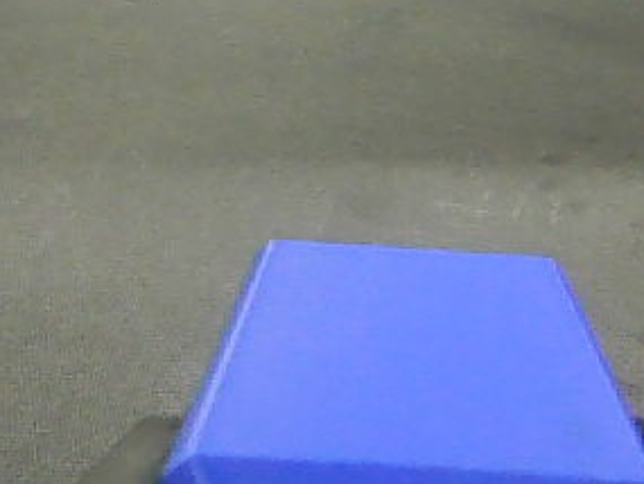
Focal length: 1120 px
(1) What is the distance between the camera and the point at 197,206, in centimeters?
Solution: 59.4 cm
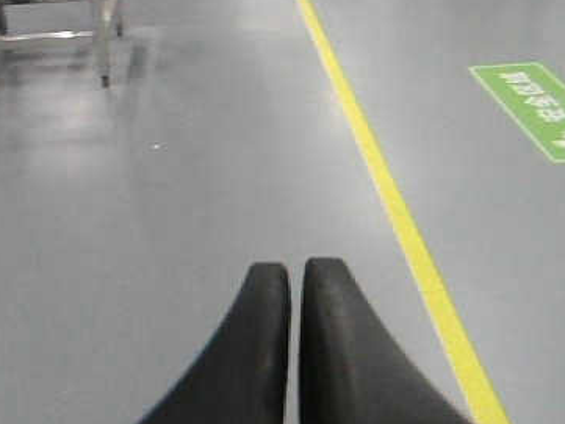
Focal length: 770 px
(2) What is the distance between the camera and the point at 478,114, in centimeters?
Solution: 239.6 cm
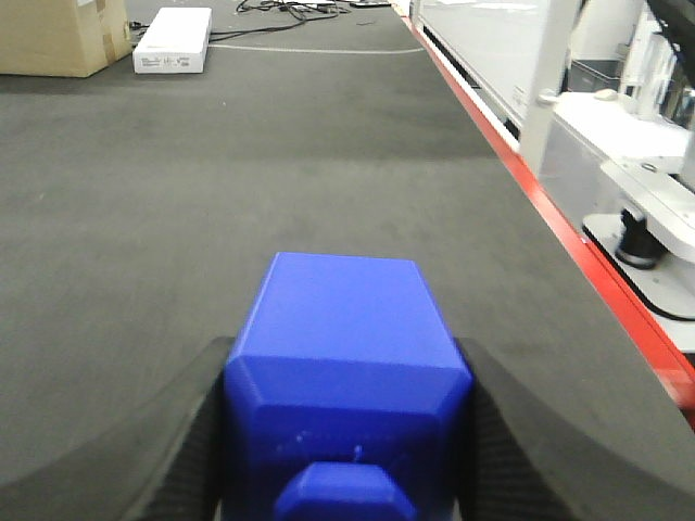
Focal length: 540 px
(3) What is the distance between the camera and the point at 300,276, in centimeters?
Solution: 14.7 cm
